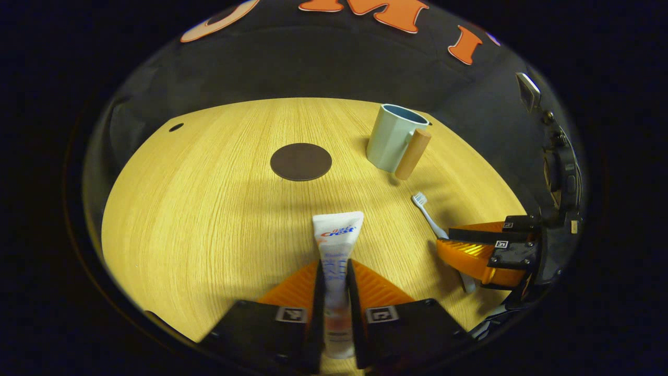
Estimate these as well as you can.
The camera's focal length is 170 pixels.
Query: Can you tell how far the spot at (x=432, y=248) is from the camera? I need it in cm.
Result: 18.0 centimeters
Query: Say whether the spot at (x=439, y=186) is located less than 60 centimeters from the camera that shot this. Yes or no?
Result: yes
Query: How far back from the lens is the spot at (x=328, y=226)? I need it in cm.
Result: 16.9 centimeters
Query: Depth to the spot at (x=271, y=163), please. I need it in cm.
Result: 24.3 centimeters
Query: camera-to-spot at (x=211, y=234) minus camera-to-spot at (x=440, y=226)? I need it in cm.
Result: -5.6 centimeters
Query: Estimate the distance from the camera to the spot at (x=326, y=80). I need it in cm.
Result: 48.4 centimeters
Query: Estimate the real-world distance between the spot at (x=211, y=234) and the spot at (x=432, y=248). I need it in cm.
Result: 28.1 centimeters
